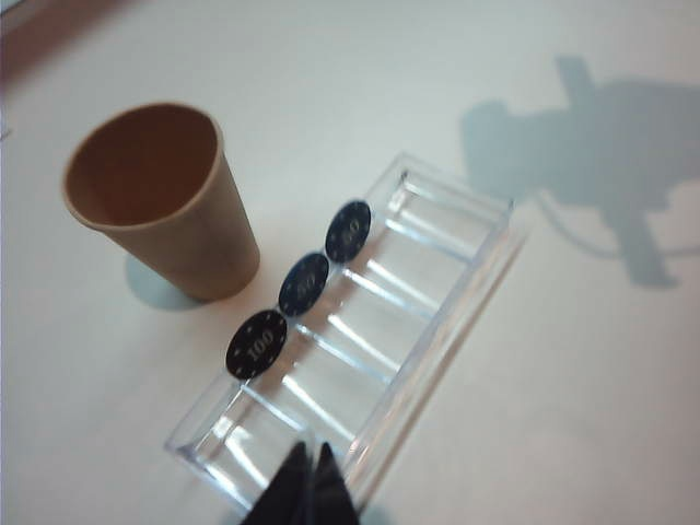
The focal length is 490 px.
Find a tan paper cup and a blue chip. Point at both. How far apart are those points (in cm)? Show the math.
Tan paper cup: at (149, 181), depth ≈ 25.6 cm
Blue chip: at (348, 230), depth ≈ 27.4 cm
Gap in the image plane ≈ 10.4 cm
Depth gap = 27.4 − 25.6 = 1.8 cm
Total distance = √(gap in the image plane² + depth gap²) = √(10.4² + 1.8²) = 10.6 cm
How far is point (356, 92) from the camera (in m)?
0.367
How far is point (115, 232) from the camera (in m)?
0.206
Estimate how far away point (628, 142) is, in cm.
31.3
